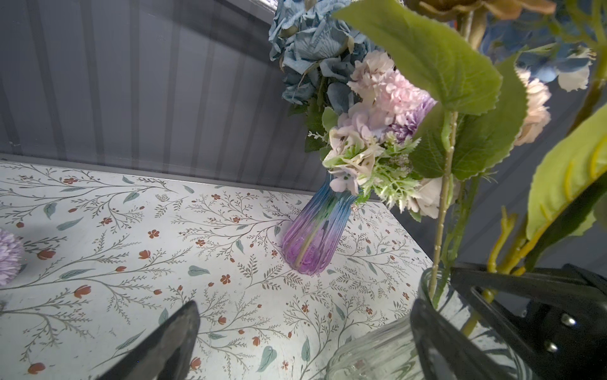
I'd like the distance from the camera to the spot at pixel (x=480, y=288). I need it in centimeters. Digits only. 18.0
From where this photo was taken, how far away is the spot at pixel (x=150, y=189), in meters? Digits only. 0.424
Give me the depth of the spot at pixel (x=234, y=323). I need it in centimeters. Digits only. 30.7
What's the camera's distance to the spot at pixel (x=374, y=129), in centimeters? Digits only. 19.8
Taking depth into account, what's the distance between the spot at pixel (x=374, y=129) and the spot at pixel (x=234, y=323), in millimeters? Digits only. 306
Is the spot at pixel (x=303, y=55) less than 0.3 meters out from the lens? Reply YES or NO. YES.
